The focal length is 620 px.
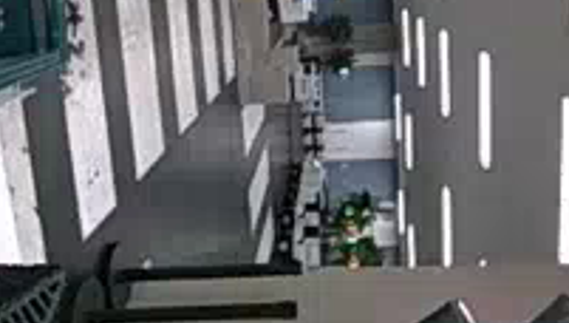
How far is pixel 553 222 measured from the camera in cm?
464.0

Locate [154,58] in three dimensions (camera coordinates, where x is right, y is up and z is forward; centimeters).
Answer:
(-77.1, 62.0, 362.4)

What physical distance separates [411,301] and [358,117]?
1106.6cm

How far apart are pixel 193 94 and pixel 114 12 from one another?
164.8 centimetres

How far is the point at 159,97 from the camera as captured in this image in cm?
374.4

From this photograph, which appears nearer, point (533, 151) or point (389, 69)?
point (533, 151)

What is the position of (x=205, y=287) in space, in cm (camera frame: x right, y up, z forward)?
(-40.6, -64.2, 328.0)

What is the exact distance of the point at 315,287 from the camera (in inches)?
123.51

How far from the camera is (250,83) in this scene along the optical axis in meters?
6.77

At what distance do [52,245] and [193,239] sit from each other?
222.5 centimetres

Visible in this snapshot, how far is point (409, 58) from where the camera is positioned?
12.05m

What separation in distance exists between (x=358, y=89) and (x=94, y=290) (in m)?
11.49

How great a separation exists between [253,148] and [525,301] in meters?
5.02

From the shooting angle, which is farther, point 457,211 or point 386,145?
point 386,145

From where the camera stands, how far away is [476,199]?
23.327 feet

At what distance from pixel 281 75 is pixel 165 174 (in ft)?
10.39

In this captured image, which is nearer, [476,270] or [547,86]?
[476,270]

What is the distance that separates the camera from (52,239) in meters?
2.37

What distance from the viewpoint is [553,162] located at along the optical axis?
178.86 inches

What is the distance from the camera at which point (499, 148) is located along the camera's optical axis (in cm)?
597.7

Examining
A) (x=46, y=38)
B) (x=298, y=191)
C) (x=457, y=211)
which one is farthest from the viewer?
(x=298, y=191)

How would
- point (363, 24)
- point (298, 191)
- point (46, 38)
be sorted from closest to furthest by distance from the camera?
1. point (46, 38)
2. point (298, 191)
3. point (363, 24)

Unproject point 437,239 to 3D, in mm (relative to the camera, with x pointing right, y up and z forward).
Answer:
(2353, -1172, 9576)
